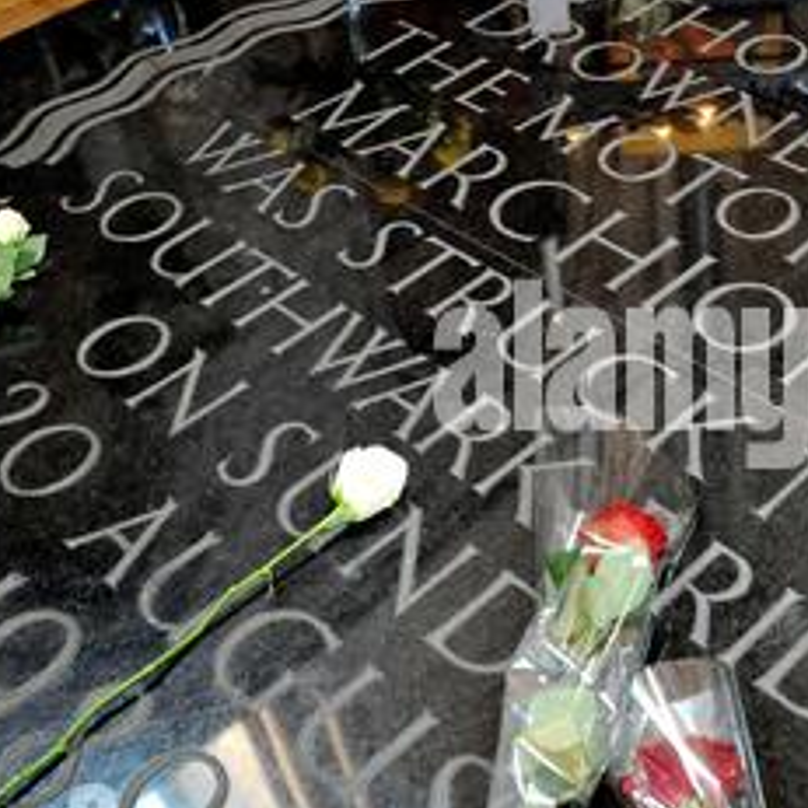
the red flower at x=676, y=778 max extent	6.5 cm
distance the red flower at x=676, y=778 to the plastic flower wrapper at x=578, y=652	10.4 cm
